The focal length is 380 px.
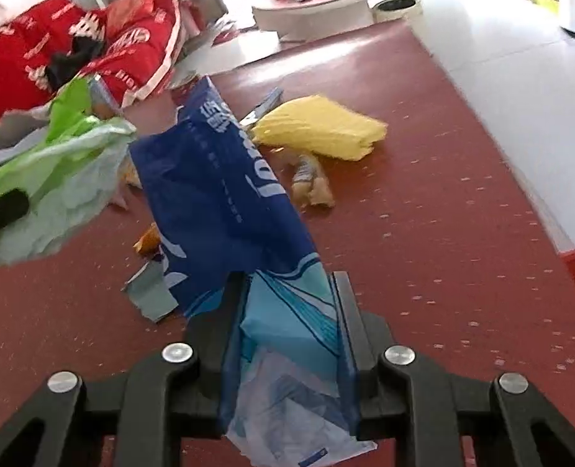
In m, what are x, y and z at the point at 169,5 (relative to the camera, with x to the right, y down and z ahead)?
(-0.793, -1.493, 2.133)

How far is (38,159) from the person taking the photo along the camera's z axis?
0.207 meters

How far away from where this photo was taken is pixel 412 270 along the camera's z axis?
268 millimetres

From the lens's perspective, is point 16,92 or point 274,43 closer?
point 16,92

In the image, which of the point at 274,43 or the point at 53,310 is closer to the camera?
the point at 53,310

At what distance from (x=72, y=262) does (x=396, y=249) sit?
369 millimetres

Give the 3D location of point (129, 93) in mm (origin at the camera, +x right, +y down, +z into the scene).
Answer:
(-651, -557, 1399)

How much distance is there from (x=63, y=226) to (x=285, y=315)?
0.205 meters

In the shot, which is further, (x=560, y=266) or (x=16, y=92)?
(x=16, y=92)

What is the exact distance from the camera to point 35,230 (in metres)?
0.219

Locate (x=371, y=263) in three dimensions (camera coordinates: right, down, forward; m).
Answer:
(0.063, 0.024, 0.285)

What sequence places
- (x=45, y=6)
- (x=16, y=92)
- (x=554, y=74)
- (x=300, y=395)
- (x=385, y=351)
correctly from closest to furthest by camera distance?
(x=385, y=351) → (x=300, y=395) → (x=554, y=74) → (x=16, y=92) → (x=45, y=6)

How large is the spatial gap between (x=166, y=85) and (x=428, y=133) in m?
1.771

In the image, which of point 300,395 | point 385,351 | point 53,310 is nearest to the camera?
point 385,351

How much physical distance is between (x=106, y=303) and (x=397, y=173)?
30.9 centimetres

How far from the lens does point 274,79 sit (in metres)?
0.550

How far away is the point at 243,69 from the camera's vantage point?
0.619m

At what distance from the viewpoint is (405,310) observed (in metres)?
0.250

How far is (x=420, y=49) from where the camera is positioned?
47.9 centimetres

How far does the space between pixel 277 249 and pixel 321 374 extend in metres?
0.037

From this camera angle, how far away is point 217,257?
12.1 cm

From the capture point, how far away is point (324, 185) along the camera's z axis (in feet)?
1.137

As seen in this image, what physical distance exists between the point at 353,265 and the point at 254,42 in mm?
2434
